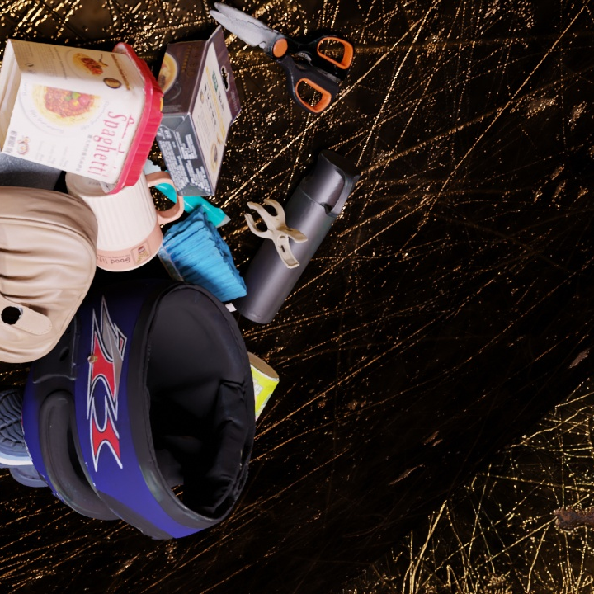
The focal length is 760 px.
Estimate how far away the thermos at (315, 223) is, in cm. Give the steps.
Opposite edges: (345, 157), (244, 317)
True size across the view ~ 24.8 cm
Size in pixels = sqrt((345 - 244)**2 + (317 - 157)**2) = 189 px
Depth = focal length * true size / size in pixels = 760 * 24.8 / 189 = 99.7 cm
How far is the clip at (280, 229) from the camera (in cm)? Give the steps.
Opposite edges: (245, 213), (298, 266)
True size across the view ~ 9.4 cm
Size in pixels = sqrt((298 - 245)**2 + (266 - 213)**2) = 75 px
Depth = focal length * true size / size in pixels = 760 * 9.4 / 75 = 95.3 cm
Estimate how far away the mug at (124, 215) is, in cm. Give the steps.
Opposite edges: (70, 194), (176, 195)
True size across the view ~ 11.0 cm
Size in pixels = sqrt((176 - 70)**2 + (195 - 194)**2) = 106 px
Depth = focal length * true size / size in pixels = 760 * 11.0 / 106 = 78.9 cm
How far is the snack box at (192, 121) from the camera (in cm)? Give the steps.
Opposite edges: (216, 26), (213, 195)
True size across the view ~ 16.8 cm
Size in pixels = sqrt((216 - 213)**2 + (195 - 26)**2) = 169 px
Depth = focal length * true size / size in pixels = 760 * 16.8 / 169 = 75.6 cm
